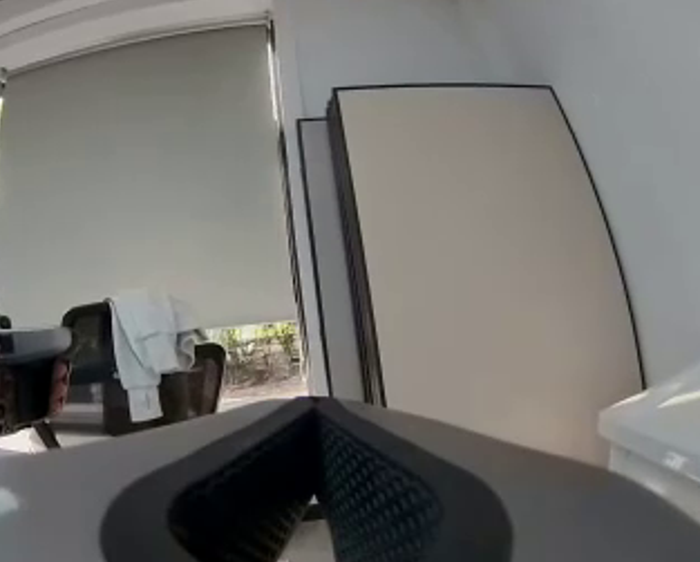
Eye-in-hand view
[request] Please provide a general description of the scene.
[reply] The photo shows a bright indoor space with dark chairs near a large window whose shade is mostly lowered. Large, dark-edged boards lean against a pale wall, and a white object stands at the right. The dark, textured jaws of a gripper are visible at the bottom, and some greenery can be seen beneath the shade.
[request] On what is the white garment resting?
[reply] The white garment is draped over the back of a dark chair.
[request] So how far away from us is the surface at (21,278) in this picture in centimeters? No need to be exact. Digits only.
[reply] 134
[request] Next: depth of the surface at (68,86) minus depth of the chair @ (99,366). In centimeters, please. No need to be exact. Digits only.
[reply] 68
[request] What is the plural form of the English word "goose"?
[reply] Geese
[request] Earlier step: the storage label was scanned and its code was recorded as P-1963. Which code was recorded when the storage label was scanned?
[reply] The recorded code was P-1963.
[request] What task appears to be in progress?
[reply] No specific task is evident, as the gripper does not appear to be holding anything.
[request] How far away from the viewer does the beige panel @ (477,260) sit in centimeters? No need to be exact. Digits only.
[reply] 99
[request] The beige panel @ (477,260) is how far from the chair @ (99,366) in centimeters? No need to be exact. Digits only.
[reply] 105
